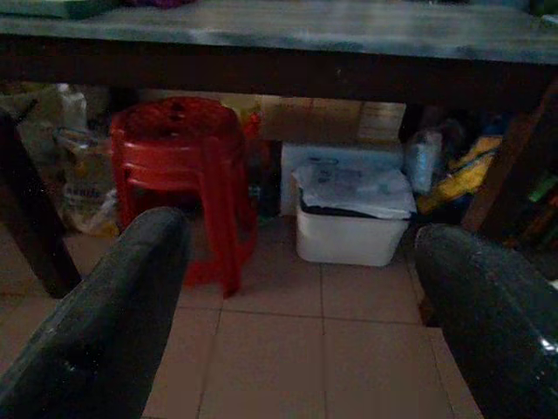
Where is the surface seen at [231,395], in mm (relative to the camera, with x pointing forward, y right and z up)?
(805, -117, -427)

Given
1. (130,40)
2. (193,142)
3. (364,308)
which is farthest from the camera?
(364,308)

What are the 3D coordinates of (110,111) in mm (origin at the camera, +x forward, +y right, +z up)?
(1162, -569, 321)

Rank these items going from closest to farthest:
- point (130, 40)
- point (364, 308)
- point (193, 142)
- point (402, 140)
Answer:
1. point (130, 40)
2. point (193, 142)
3. point (364, 308)
4. point (402, 140)

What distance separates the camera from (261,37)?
0.482 metres

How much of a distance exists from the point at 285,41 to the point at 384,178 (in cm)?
60.5

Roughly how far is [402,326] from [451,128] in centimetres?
59.8

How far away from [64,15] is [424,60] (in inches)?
20.25

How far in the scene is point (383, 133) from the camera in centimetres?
111.1

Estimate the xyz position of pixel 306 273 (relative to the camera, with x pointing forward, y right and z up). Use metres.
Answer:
(1.070, 0.072, -0.196)

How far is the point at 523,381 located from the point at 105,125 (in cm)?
122.9

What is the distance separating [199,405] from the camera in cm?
78.8

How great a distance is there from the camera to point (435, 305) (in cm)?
9.1

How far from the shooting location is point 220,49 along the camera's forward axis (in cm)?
51.7

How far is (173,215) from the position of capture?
90 mm

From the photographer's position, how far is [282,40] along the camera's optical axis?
1.583ft

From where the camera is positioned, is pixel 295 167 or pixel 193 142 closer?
pixel 193 142

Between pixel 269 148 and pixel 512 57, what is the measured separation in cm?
75.5

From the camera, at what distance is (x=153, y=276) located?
0.241 ft

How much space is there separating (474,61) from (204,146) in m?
0.514

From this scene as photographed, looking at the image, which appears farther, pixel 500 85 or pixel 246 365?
pixel 246 365

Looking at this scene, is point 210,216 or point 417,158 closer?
point 210,216

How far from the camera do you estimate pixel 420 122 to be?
120.5 cm
